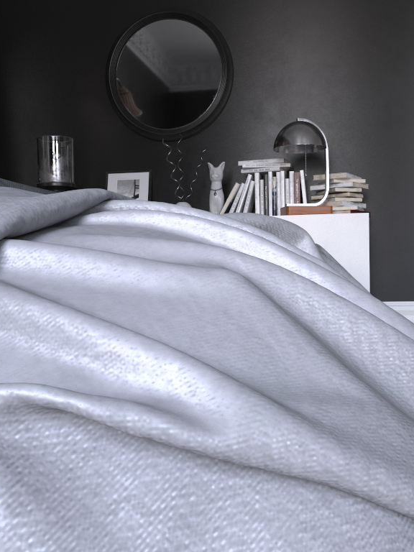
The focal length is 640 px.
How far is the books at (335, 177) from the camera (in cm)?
409.7
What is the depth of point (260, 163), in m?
4.200
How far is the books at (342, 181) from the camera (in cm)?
413.6
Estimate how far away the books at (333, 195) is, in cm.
412.6
